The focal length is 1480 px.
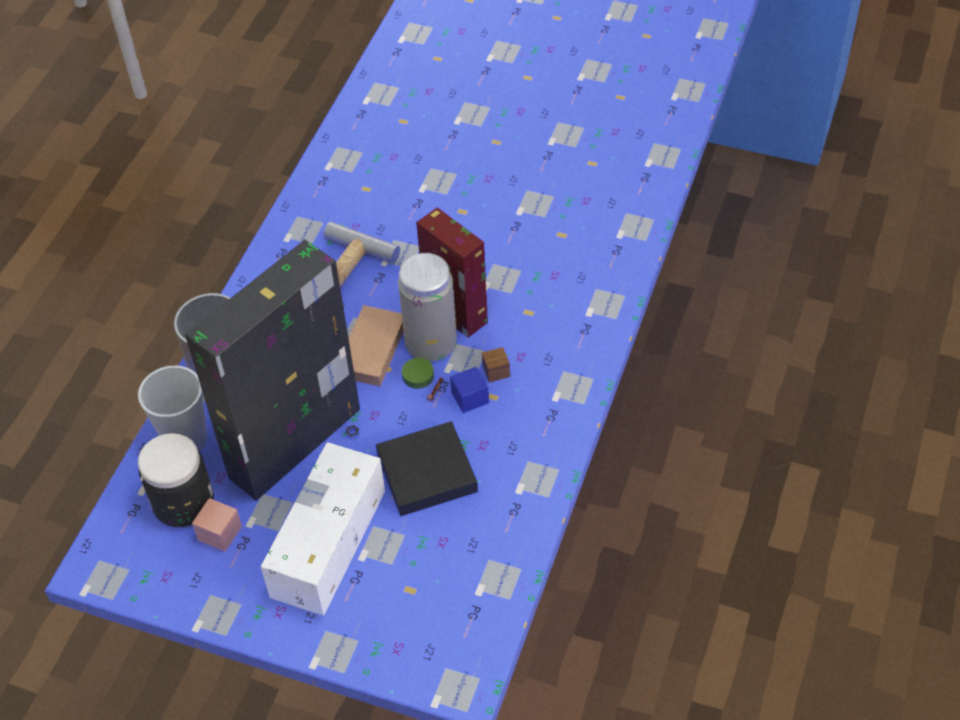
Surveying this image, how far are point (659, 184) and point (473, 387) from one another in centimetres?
47.8

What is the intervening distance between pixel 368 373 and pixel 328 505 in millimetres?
244

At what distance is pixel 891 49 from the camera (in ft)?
11.064

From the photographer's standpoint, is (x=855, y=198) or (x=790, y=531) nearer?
(x=790, y=531)

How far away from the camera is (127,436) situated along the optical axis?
2781 millimetres

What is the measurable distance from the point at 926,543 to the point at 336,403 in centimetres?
121.8

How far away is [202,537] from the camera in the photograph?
5.953 feet

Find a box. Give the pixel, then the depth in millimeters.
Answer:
[426,468], 1851 millimeters

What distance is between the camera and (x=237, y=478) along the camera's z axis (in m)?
1.853

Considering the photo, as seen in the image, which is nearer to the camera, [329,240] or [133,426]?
[329,240]

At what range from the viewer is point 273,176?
3188 millimetres

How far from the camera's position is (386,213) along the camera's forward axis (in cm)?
215.5

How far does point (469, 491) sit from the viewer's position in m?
1.848

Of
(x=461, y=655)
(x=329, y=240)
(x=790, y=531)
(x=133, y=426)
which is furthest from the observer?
(x=133, y=426)

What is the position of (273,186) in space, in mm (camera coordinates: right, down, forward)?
(-441, -371, 3170)

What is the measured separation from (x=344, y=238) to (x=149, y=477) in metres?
0.500

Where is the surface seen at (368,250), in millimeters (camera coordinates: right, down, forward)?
(-157, -154, 2088)

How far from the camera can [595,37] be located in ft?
7.798
